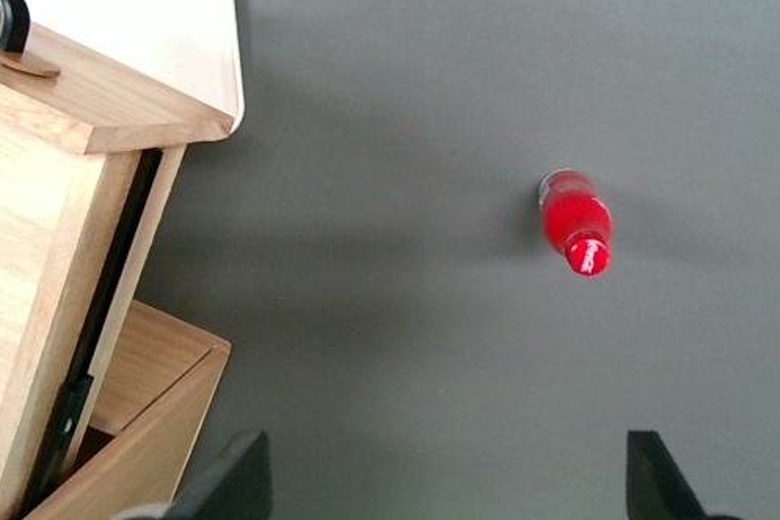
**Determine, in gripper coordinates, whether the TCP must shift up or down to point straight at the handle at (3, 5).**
up

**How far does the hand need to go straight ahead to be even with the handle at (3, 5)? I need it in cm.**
about 16.0 cm

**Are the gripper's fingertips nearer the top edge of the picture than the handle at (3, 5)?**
no

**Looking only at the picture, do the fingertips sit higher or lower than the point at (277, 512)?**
higher

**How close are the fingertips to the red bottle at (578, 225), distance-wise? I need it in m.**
about 0.288 m

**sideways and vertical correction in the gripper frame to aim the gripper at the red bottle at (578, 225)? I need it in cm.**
right 7.7 cm / up 2.5 cm

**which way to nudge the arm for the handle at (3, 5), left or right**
left

